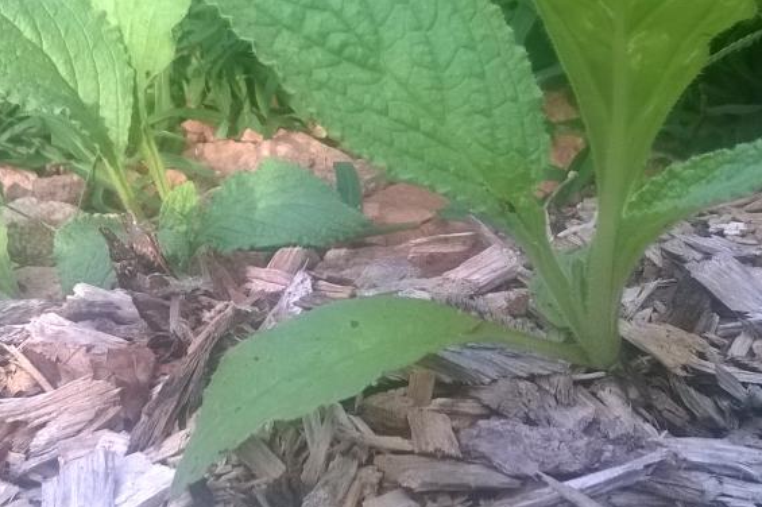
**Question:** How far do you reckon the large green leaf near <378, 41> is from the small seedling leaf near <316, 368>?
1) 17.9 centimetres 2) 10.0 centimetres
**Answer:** 2

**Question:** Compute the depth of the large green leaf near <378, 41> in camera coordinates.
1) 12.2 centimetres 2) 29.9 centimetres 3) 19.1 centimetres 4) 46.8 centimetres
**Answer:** 4

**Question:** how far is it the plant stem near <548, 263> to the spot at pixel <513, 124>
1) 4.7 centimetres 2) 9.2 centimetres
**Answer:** 1

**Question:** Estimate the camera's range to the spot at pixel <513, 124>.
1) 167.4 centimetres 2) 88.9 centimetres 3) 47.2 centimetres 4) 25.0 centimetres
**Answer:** 3

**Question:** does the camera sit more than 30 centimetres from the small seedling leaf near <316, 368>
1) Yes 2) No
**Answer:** 1

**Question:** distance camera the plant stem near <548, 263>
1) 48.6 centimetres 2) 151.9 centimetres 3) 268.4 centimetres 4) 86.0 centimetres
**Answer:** 1

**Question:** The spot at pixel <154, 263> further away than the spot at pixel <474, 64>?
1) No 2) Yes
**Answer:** 2

